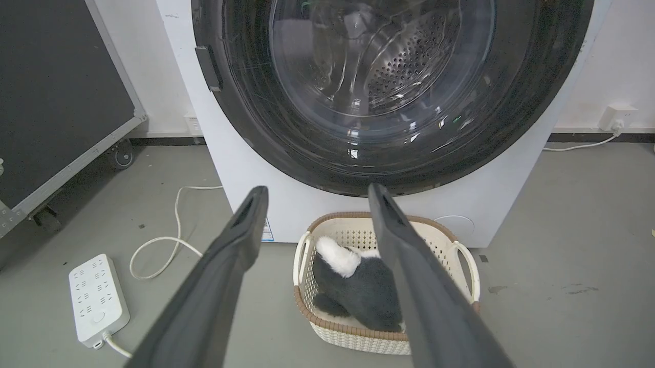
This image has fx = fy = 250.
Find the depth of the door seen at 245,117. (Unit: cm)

39.2 cm.

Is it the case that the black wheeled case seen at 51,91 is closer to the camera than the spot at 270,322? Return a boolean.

False

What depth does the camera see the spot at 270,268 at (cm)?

61.0 cm.

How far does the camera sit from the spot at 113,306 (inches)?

20.9 in.

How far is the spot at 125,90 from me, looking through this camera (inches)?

37.8 in.

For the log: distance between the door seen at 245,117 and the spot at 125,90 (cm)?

90.5 cm.

